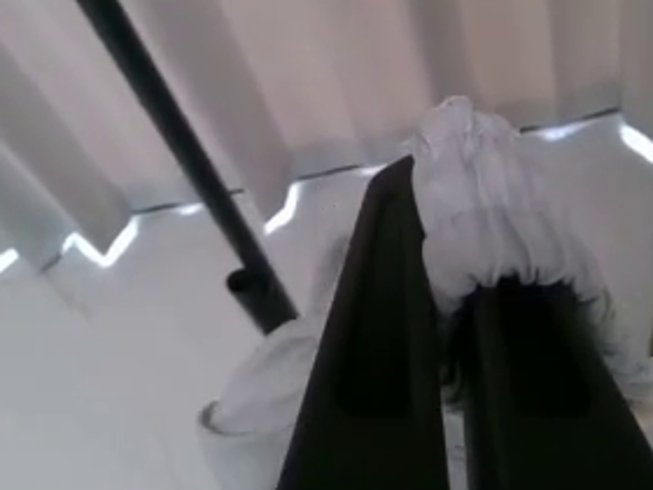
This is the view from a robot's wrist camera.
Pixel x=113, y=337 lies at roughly 5.4 feet from the camera.
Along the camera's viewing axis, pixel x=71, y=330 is 5.5 feet out.
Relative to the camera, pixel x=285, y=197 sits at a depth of 5.6 feet.
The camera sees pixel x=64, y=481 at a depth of 4.8 feet.
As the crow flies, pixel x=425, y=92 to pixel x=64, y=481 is 3.3 feet.
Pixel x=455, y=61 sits 4.6 feet from the camera.
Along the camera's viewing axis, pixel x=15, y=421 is 5.2 feet out.
